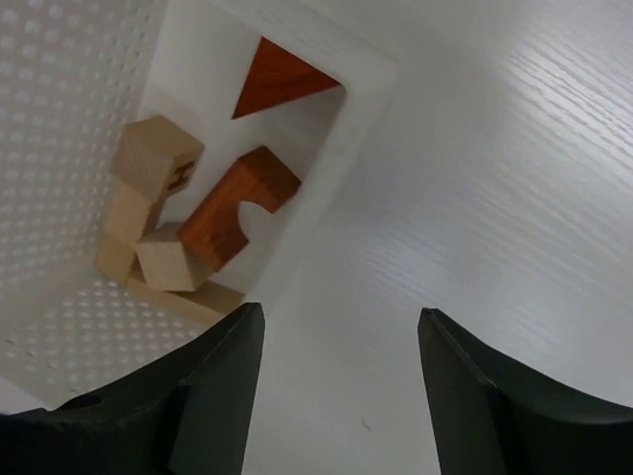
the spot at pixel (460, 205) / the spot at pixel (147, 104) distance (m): 0.175
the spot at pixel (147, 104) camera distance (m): 0.257
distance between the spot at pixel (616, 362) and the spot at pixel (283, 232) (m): 0.192
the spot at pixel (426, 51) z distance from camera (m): 0.204
